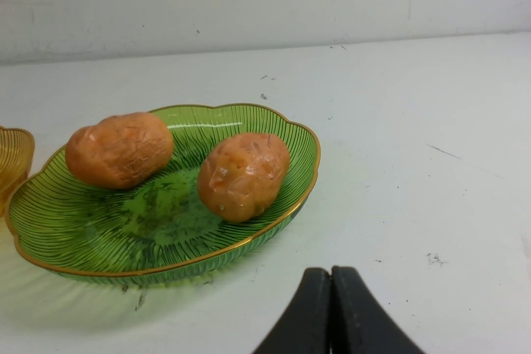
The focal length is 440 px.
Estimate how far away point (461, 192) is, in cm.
39.2
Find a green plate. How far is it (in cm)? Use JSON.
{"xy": [66, 230], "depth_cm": 34.4}
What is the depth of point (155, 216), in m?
0.373
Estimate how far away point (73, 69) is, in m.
0.669
